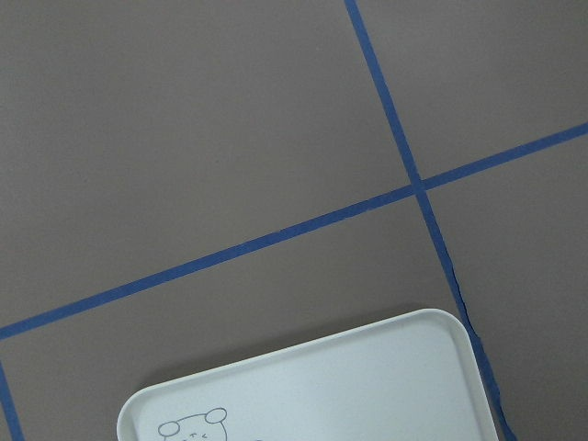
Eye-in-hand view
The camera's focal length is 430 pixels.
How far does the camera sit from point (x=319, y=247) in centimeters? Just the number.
38.2
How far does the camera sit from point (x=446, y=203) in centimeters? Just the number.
38.7
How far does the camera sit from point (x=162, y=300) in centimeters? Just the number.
37.5
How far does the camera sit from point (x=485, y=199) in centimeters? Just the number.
38.8
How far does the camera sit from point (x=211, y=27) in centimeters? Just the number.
39.2
